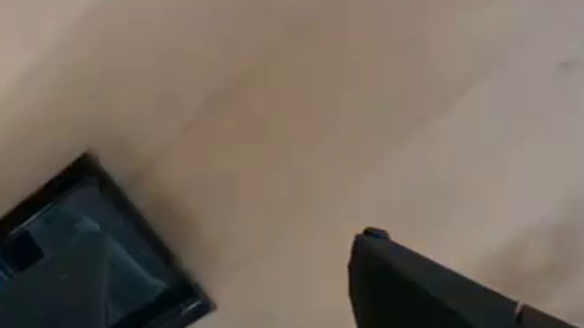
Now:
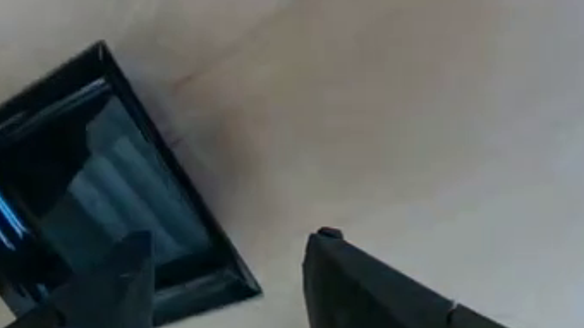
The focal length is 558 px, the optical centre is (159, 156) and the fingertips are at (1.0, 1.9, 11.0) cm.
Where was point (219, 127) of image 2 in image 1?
[170, 203]
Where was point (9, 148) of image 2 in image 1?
[21, 237]
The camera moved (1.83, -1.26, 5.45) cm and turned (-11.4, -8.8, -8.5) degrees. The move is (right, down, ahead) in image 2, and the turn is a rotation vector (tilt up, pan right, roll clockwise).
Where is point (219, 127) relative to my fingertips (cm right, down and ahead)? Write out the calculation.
Match in image 1: (170, 203)
Lens distortion: small
Without the rotation = (170, 203) rotated by (11.4, 8.8, 8.5) degrees = (258, 99)
Disparity in x = 258 - 219 = 39 px
Pixels from centre = 258 - 159 = 99 px
Depth = (focal length × move right - pixels from centre × move ahead) / disparity = (558 × 1.83 - 99 × 5.45) / 39 = (1021.14 - 539.55) / 39 = 481.59 / 39 = 12.3 cm
Right of the camera = (x - centre x) × depth / focal length = (219 - 159) × 12.3 / 558 = 1.3 cm
Down from the camera = (y - centre y) × depth / focal length = (127 - 156) × 12.3 / 558 = -0.6 cm
Offset = (right, down, depth) - fingertips = (1.3, -0.6, 12.3) - (1.0, 1.9, 11.0) = (0.3, -2.5, 1.3) cm
Is that point where the fingertips would close? no
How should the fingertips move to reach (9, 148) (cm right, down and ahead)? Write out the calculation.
Match in image 1: (21, 237)
Lens distortion: small
Without the rotation = (21, 237) rotated by (11.4, 8.8, 8.5) degrees = (108, 111)
Disparity in x = 108 - 9 = 99 px
Pixels from centre = 108 - 159 = -51 px
Depth = (focal length × move right - pixels from centre × move ahead) / disparity = (558 × 1.83 - (-51) × 5.45) / 99 = (1021.14 - (-277.95)) / 99 = 1299.09 / 99 = 13.1 cm
Right of the camera = (x - centre x) × depth / focal length = (9 - 159) × 13.1 / 558 = -3.5 cm
Down from the camera = (y - centre y) × depth / focal length = (148 - 156) × 13.1 / 558 = -0.2 cm
Offset = (right, down, depth) - fingertips = (-3.5, -0.2, 13.1) - (1.0, 1.9, 11.0) = (-4.5, -2.1, 2.1) cm
Is that point where the fingertips would close? no
